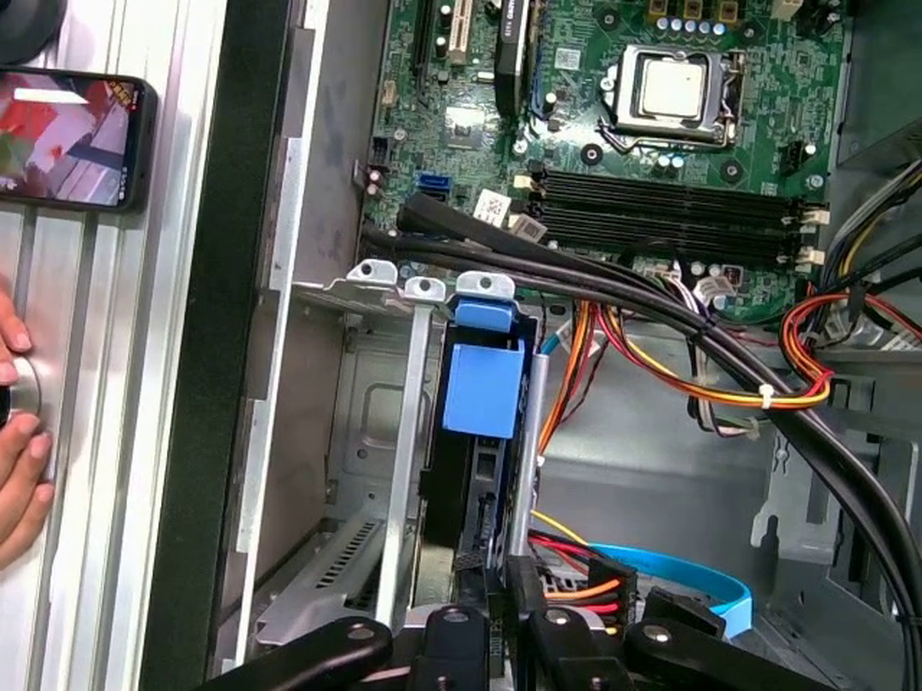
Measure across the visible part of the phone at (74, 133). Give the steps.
True size ≈ 7.9 cm
Edge pixels: (68, 208), (80, 73)
Size in the image = √((80 − 68)² + (208 − 73)²) = 136 px
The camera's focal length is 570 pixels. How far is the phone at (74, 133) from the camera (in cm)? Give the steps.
Distance from the camera = focal length × true size ÷ size in the image = 570 × 7.9 ÷ 136 = 33.1 cm
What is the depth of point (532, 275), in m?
0.24
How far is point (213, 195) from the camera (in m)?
0.16
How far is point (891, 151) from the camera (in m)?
0.28
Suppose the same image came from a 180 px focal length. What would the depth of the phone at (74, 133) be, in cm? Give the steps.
Distance from the camera = focal length × true size ÷ size in the image = 180 × 7.9 ÷ 136 = 10.5 cm
